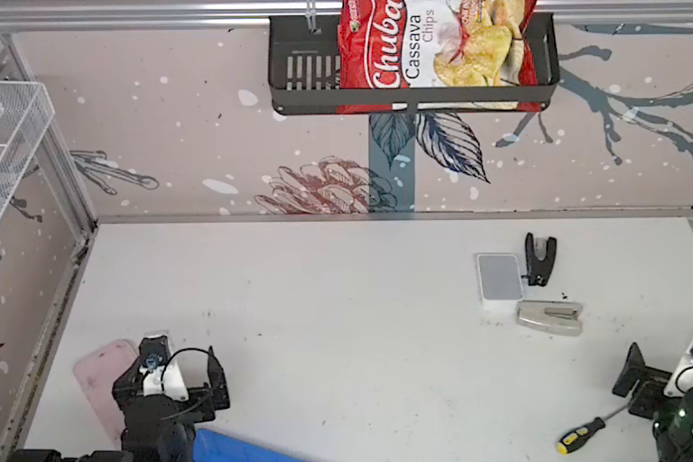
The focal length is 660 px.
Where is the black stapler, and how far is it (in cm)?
(538, 268), 113.4 cm
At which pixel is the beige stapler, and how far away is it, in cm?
(559, 317), 106.2 cm
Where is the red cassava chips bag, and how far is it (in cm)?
(396, 32), 89.2 cm
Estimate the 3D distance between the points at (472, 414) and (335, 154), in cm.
51.8
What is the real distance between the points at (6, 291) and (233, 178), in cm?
42.0
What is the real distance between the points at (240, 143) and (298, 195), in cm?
15.2
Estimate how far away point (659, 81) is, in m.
1.07
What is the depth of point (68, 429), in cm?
96.9
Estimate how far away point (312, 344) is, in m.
1.06
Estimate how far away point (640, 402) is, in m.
0.85
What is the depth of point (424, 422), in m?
0.97
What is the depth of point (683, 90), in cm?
108.3
